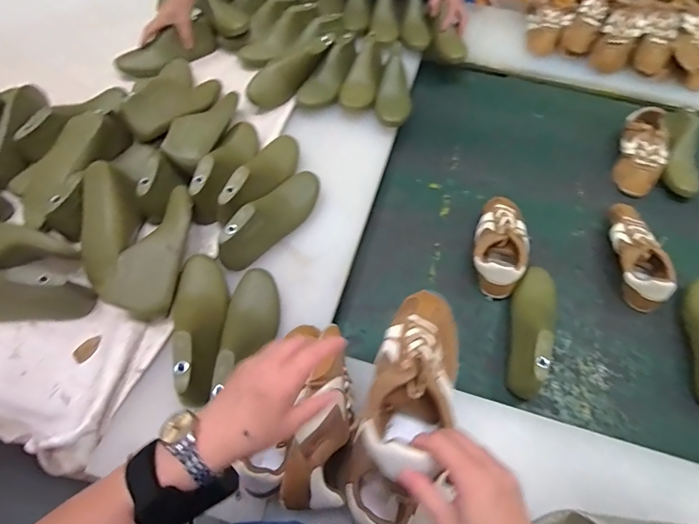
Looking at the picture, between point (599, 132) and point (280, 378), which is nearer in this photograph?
point (280, 378)

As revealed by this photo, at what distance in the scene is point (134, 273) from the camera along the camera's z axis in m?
0.617

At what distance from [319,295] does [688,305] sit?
648 millimetres

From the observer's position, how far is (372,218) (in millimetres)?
820

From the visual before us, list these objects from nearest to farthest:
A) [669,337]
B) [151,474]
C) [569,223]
[151,474] < [669,337] < [569,223]

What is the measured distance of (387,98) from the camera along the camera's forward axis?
86.2 cm

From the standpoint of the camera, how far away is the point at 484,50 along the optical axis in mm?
1047

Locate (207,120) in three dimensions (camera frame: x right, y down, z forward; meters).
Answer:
(-0.274, -0.274, 0.779)

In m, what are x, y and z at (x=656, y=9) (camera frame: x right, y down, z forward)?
(0.727, -0.598, 0.956)

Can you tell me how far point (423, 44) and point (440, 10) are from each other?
85 millimetres

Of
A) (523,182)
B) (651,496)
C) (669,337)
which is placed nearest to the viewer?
(651,496)

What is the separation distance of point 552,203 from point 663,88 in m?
0.470

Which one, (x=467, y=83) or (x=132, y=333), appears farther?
(x=467, y=83)

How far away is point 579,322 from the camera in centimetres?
70.7

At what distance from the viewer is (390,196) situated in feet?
2.793

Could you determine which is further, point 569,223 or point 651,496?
point 569,223

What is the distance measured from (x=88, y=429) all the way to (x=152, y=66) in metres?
0.789

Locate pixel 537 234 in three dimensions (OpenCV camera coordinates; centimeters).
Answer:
(38.3, -5.7, 82.3)

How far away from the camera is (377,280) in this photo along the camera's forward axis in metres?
0.744

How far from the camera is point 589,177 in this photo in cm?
88.2

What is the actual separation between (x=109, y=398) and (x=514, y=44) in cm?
118.4

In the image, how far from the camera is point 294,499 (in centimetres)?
47.2

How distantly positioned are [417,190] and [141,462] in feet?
2.284
